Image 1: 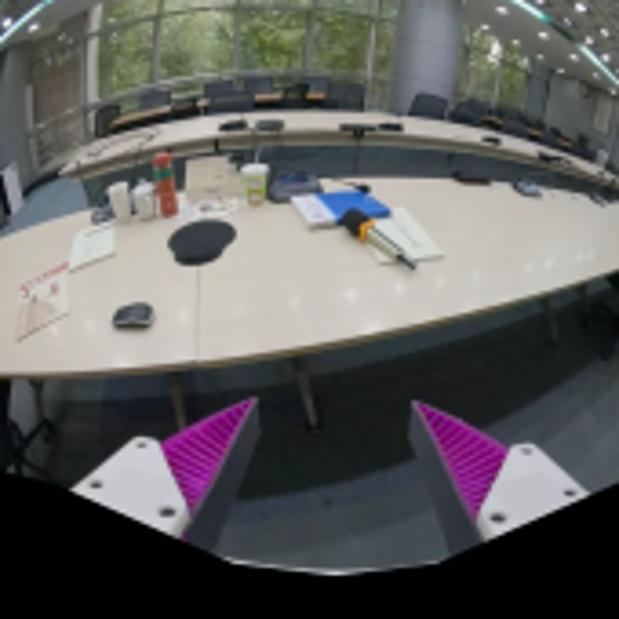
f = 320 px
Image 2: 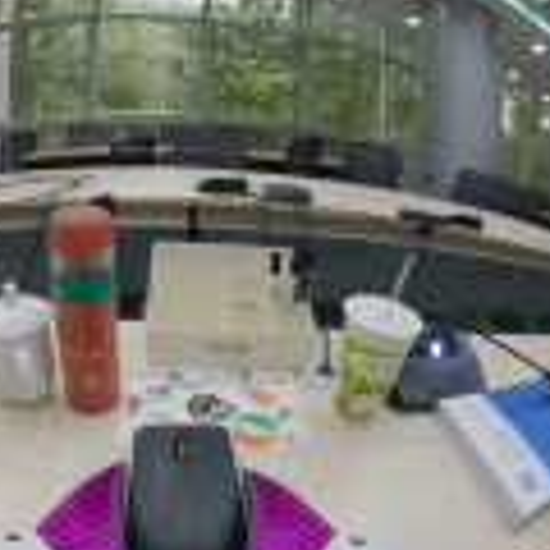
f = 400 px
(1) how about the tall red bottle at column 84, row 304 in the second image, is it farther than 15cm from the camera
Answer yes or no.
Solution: yes
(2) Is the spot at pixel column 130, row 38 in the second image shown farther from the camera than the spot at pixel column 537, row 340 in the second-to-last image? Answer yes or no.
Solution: yes
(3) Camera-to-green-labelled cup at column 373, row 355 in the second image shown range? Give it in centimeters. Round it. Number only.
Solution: 40
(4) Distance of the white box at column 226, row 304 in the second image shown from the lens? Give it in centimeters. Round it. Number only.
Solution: 54
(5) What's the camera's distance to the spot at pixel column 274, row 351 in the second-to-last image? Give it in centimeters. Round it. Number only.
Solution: 62
